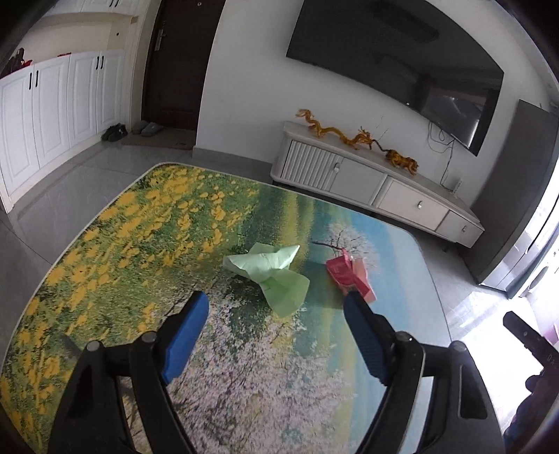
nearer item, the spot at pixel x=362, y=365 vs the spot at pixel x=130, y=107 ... The spot at pixel x=362, y=365.
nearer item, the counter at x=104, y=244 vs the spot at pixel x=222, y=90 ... The counter at x=104, y=244.
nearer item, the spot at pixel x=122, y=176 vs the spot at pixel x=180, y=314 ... The spot at pixel x=180, y=314.
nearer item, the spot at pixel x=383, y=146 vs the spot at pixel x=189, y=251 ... The spot at pixel x=189, y=251.
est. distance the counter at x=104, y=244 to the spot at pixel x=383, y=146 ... 151 cm.
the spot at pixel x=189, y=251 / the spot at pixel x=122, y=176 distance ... 131 cm.
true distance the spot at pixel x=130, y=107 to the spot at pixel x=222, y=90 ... 125 cm.
